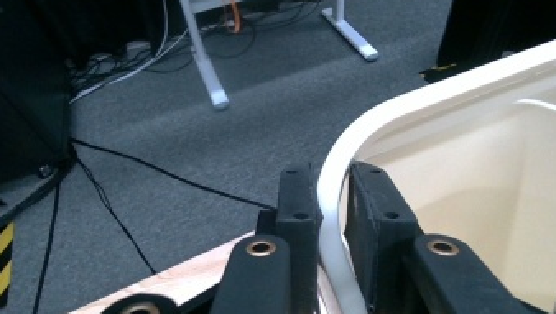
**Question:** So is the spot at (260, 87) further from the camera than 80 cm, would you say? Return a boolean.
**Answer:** true

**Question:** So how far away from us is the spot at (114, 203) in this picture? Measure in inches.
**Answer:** 51.7 in

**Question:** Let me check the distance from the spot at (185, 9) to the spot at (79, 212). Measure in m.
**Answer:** 0.927 m

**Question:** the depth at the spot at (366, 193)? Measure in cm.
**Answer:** 8.7 cm

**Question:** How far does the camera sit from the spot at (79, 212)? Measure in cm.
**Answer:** 129.9 cm

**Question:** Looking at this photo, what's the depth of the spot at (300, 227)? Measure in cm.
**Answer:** 7.8 cm

